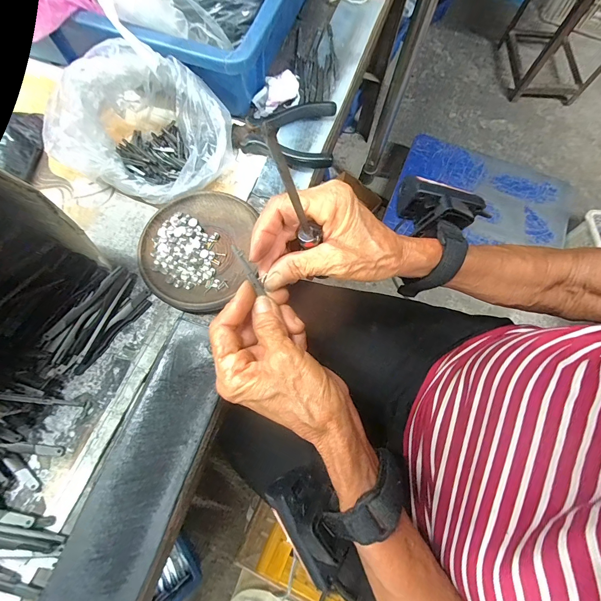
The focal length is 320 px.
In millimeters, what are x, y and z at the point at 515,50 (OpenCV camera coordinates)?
(871, -1011, 1313)

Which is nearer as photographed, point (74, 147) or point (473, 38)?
point (74, 147)

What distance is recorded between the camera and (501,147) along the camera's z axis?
1174mm

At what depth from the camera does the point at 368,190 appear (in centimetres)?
103.7

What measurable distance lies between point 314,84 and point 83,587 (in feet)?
1.578

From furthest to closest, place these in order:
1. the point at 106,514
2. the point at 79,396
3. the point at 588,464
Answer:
the point at 79,396, the point at 106,514, the point at 588,464

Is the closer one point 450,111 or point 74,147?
point 74,147

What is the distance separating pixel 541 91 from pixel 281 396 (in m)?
1.604

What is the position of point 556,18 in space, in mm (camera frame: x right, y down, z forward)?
(1097, -1208, 1393)

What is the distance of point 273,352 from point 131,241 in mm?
199

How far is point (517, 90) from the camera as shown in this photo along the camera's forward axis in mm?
1219

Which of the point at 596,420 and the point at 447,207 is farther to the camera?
the point at 447,207

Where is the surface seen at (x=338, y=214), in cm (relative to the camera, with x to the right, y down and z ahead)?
(2.5, -5.6, 21.4)

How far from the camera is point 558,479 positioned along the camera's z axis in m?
0.191

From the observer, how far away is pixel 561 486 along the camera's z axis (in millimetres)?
188

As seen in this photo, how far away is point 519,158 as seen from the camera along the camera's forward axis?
116.1 cm

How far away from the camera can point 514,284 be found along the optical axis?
0.286m

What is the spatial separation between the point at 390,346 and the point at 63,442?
0.320 metres

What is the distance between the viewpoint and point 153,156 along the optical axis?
321mm

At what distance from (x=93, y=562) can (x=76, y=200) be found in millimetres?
305

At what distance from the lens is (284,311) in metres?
0.238

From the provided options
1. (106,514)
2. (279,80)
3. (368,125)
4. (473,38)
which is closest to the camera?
(106,514)

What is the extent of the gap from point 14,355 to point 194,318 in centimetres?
13.4
